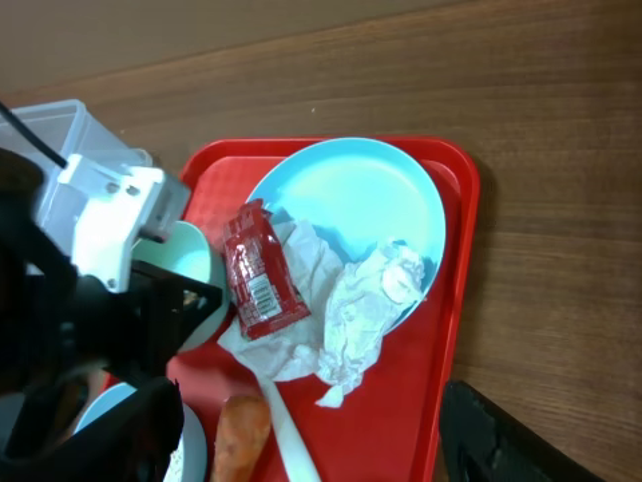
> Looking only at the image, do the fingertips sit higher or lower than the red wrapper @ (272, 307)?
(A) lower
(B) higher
A
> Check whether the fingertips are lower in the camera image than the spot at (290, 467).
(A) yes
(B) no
B
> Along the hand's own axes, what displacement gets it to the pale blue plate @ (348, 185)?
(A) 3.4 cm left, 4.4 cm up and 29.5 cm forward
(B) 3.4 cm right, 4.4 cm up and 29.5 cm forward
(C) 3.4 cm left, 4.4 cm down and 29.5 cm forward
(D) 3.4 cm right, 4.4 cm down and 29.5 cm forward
D
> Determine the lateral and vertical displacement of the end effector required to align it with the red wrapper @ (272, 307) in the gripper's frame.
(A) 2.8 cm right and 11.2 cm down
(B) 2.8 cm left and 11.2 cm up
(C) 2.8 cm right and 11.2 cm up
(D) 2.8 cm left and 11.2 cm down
D
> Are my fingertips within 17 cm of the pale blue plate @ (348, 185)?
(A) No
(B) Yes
A
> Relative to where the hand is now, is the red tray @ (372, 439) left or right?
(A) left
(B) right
B
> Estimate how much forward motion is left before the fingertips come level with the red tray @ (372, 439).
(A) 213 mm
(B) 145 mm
B
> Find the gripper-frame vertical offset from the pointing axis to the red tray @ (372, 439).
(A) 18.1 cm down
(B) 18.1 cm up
A
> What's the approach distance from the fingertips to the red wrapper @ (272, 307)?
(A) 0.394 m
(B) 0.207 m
B
